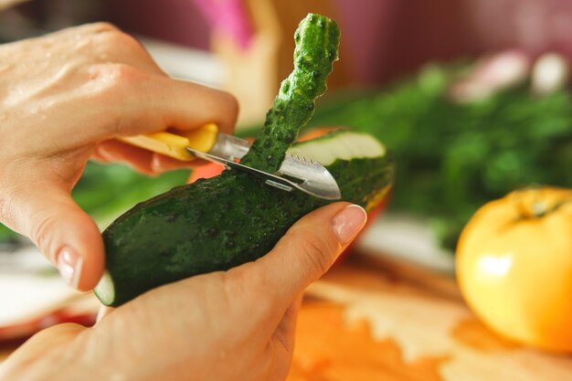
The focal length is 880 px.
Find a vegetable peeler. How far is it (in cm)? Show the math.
Pixel: (233, 153)
Edge pixels: (118, 138), (337, 185)
Size in the image = sqrt((337 - 118)**2 + (185 - 138)**2) = 224 px
Actual size ~ 10.6 cm
Depth = focal length * actual size / size in the image = 880 * 10.6 / 224 = 41.6 cm
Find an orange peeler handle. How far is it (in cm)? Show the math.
Pixel: (176, 142)
Edge pixels: (119, 140), (216, 139)
Size in the image = sqrt((216 - 119)**2 + (140 - 139)**2) = 97 px
Actual size ~ 4.7 cm
Depth = focal length * actual size / size in the image = 880 * 4.7 / 97 = 42.6 cm
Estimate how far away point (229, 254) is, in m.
0.37
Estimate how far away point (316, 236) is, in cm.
37.6
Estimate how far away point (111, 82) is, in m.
0.41
